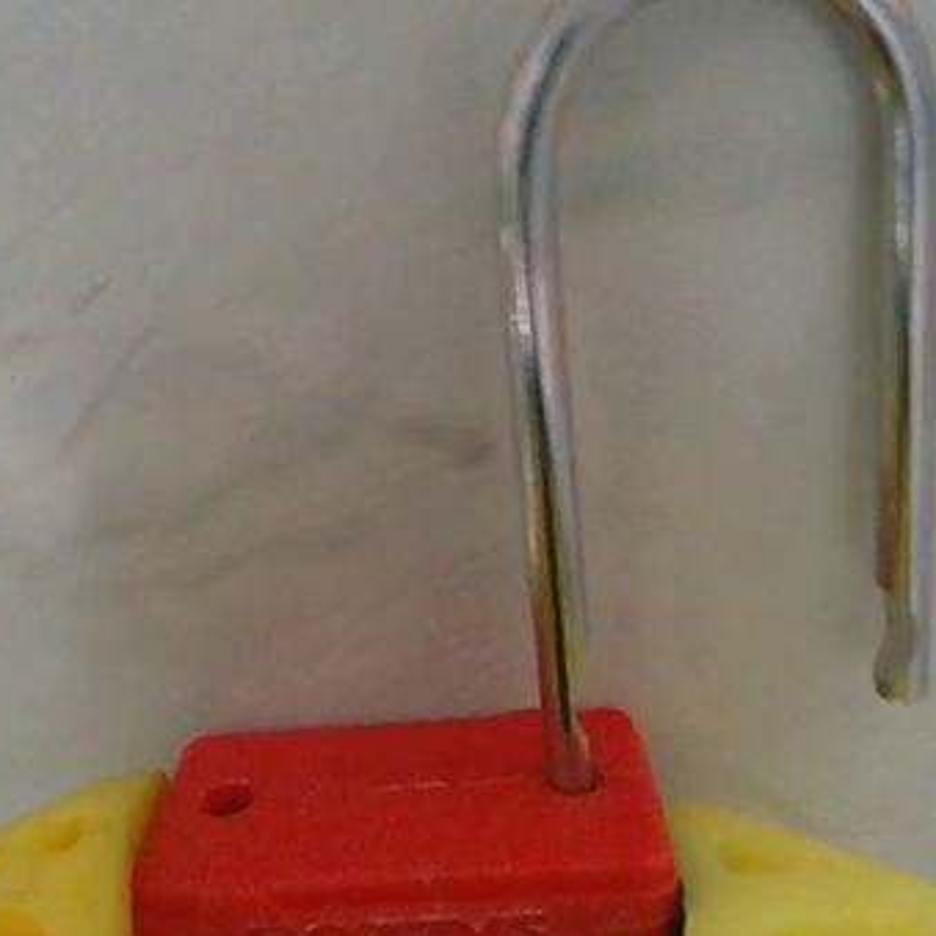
Depth to the padlock located at (404, 912), please.
A. 15 cm
B. 10 cm
C. 7 cm
C. 7 cm
